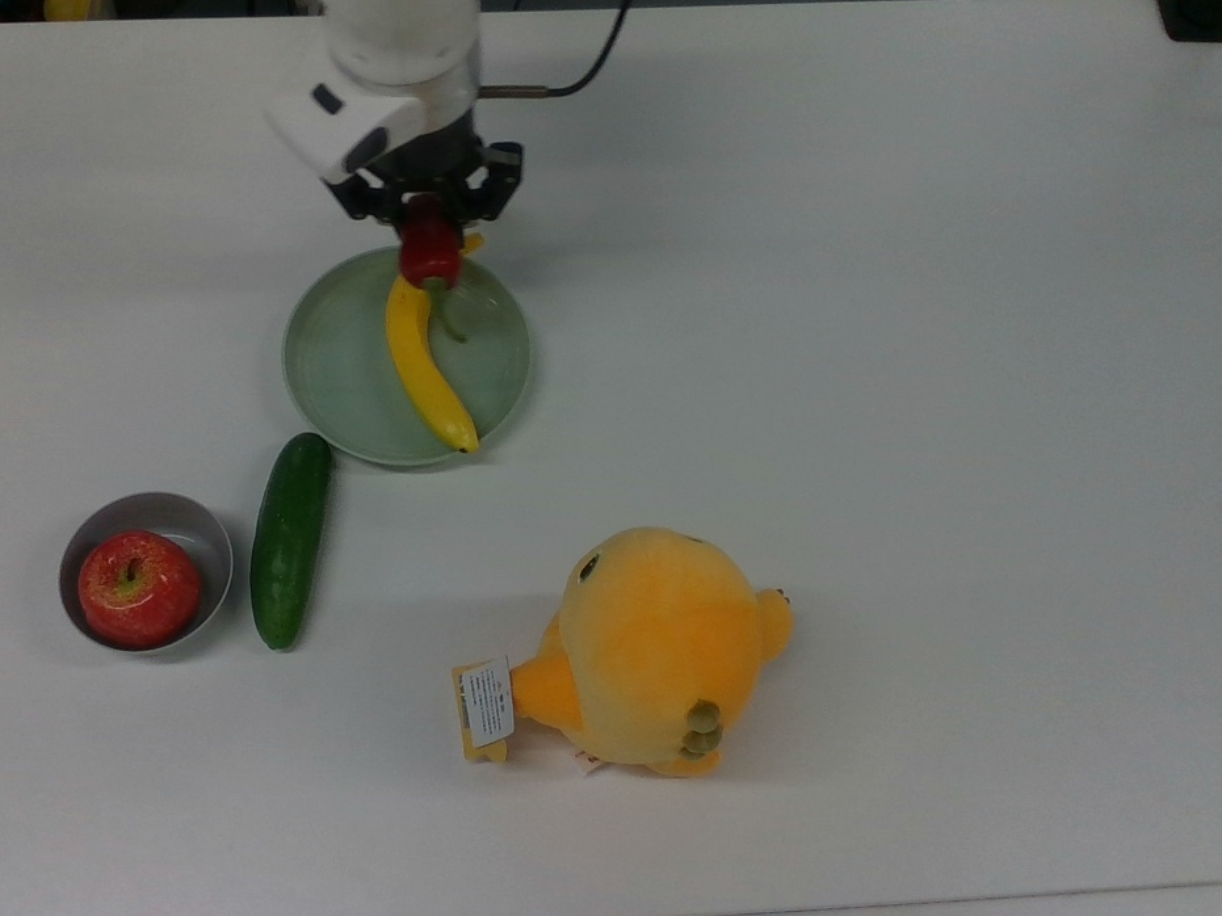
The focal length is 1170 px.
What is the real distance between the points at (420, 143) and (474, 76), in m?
0.05
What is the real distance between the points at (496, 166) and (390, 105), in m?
0.14
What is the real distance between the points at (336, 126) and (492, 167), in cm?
15.2
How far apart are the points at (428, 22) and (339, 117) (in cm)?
8.1
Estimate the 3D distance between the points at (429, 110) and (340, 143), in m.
0.06
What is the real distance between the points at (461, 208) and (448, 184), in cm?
3.3
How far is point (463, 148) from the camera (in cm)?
73.5
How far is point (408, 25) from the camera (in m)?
0.60
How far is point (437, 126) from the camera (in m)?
0.70
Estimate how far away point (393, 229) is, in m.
0.85
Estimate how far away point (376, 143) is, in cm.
66.7
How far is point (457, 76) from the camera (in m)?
0.66
